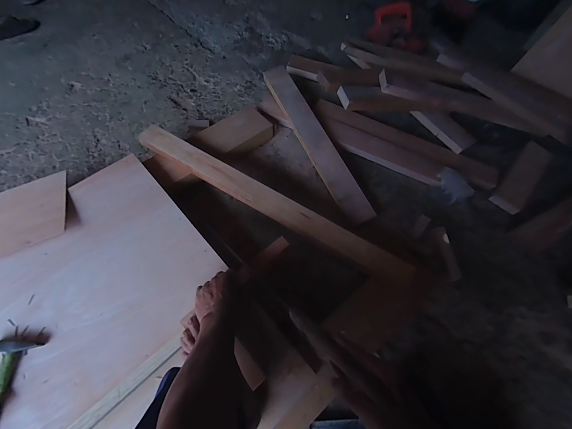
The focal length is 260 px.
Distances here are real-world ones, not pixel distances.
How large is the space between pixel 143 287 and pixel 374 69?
1.064 metres

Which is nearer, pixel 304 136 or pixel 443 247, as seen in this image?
pixel 443 247

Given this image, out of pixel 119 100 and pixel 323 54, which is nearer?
pixel 119 100

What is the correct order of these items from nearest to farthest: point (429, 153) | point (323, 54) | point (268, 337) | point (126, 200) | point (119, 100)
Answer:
point (268, 337), point (126, 200), point (429, 153), point (119, 100), point (323, 54)

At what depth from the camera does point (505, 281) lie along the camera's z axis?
0.719m

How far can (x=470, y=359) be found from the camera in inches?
24.73

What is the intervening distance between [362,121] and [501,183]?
48.1 cm

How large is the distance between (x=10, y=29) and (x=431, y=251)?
5.844 ft

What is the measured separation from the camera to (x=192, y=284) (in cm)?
59.5

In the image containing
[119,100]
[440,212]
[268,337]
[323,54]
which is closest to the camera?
[268,337]

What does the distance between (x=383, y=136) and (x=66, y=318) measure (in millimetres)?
985

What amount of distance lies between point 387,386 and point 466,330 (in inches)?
19.51

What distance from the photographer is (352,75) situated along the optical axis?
3.372ft

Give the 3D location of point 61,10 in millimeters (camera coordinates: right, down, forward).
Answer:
(-983, -893, 1143)

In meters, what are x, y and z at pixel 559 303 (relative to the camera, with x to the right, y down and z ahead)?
(0.721, 0.235, 0.687)

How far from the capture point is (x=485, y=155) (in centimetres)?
86.3

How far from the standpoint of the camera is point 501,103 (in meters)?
0.933

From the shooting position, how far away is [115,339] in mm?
539

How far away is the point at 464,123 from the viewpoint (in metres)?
0.894

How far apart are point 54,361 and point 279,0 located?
157.7 cm

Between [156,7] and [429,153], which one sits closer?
[429,153]

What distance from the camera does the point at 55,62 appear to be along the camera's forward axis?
1.011 meters

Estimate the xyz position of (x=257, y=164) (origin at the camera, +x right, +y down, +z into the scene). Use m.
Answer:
(-0.094, -0.165, 0.861)
